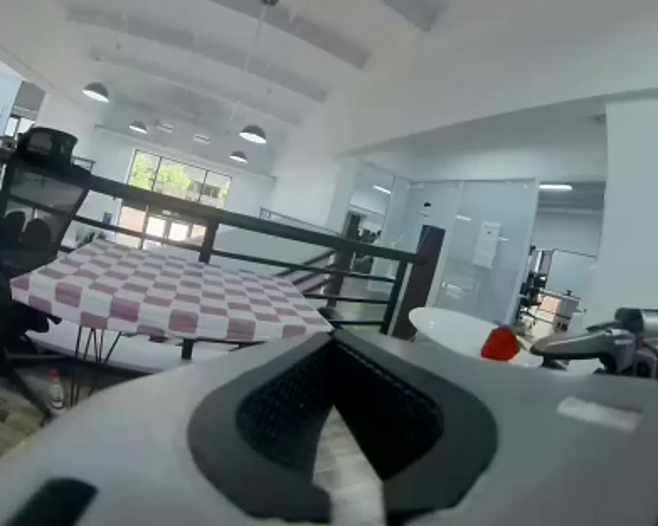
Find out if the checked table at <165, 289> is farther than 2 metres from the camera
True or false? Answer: False
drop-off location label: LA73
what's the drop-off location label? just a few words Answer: LA73
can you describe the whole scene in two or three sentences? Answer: it's a bright, white indoor space with a high ceiling, hanging dome lamps and big windows at the back. a surface with a red and white checked cover stands beside a dark railing, and there are glass partitions and a white round table with something red near it on the right. part of the gripper fills the bottom of the view.
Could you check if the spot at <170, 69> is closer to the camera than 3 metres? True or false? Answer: False
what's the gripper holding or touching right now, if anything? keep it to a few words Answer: nothing that i can see
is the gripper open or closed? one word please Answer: open
